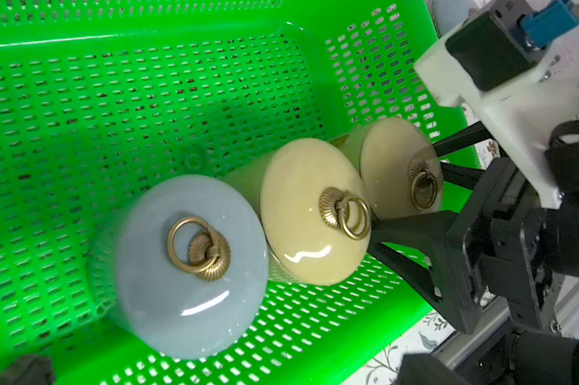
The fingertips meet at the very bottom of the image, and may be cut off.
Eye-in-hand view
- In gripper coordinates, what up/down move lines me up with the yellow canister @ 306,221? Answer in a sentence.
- The gripper should go 0.035 m down.
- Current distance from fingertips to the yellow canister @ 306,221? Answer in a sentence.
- That's about 0.119 m.
